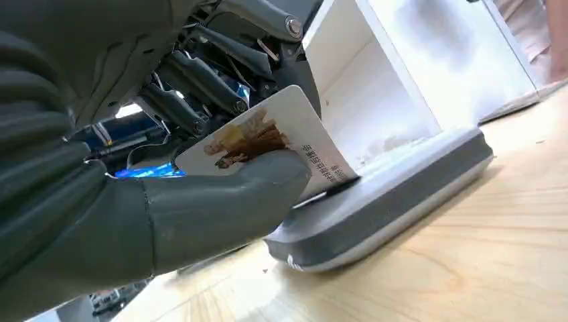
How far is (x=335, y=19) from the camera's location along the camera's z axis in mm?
418

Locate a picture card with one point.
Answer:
(268, 143)
